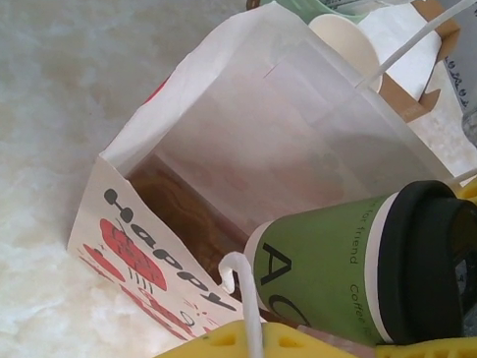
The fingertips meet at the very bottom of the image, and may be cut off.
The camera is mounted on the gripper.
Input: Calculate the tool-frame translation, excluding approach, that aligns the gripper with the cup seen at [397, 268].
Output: 0.056 meters to the right, 0.020 meters down
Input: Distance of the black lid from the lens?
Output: approximately 0.149 meters
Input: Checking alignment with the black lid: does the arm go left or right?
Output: right
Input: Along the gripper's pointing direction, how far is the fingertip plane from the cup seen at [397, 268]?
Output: approximately 0.058 meters
